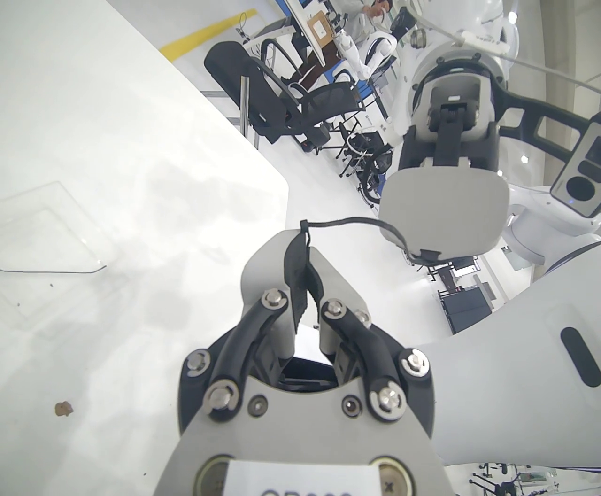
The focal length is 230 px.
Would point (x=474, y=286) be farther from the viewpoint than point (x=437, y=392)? yes
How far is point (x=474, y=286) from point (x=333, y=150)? approx 426.6 centimeters
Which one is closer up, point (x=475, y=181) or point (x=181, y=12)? Point (x=475, y=181) is closer.
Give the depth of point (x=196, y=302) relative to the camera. It's roughly 30.1 centimeters from the lens.
